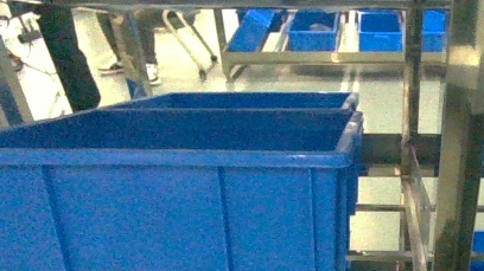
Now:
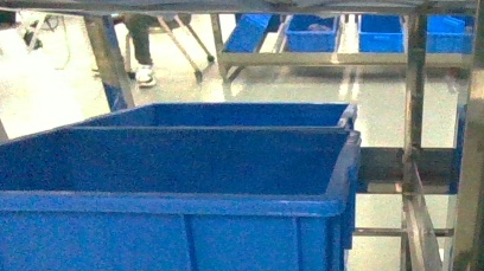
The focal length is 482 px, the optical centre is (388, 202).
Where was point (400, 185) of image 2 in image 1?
[399, 168]
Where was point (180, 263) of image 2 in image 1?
[214, 210]
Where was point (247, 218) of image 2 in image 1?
[270, 170]
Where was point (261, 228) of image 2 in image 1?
[282, 179]
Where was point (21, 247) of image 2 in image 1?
[81, 197]
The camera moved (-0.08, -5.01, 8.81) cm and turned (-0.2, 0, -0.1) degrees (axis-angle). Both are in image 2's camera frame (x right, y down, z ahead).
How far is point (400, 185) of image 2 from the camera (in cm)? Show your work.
In image 1: (399, 168)
Lens distortion: small
With the camera's turn undone = (399, 168) rotated by (0.2, 0, 0.1) degrees = (399, 166)
Disparity in y = 166 - 185 = -19 px
Pixels from centre = 166 - 202 = -36 px
Depth = (focal length * move down - pixels from centre * move ahead) / disparity = (482 * (-5.01) - (-36) * 8.81) / (-19) = (-2414.82 - (-317.16)) / (-19) = -2097.66 / (-19) = 110.4 cm
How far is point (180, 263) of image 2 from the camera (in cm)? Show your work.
In image 1: (214, 210)
Lens distortion: small
With the camera's turn undone = (214, 210) rotated by (0.2, 0, 0.1) degrees = (214, 208)
Disparity in y = 208 - 263 = -55 px
Pixels from centre = 208 - 202 = 6 px
Depth = (focal length * move down - pixels from centre * move ahead) / disparity = (482 * (-5.01) - 6 * 8.81) / (-55) = (-2414.82 - 52.86) / (-55) = -2467.68 / (-55) = 44.9 cm
